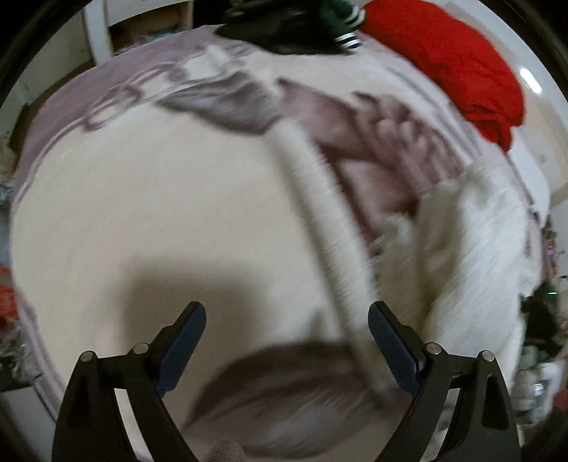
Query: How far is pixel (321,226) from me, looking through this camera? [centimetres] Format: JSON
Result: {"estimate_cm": 17.9}
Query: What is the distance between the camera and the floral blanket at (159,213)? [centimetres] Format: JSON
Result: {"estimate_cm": 15.5}
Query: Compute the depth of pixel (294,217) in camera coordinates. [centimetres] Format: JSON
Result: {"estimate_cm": 17.8}
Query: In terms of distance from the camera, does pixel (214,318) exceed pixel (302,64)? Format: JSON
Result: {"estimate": false}
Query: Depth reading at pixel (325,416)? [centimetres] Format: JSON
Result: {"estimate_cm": 13.3}
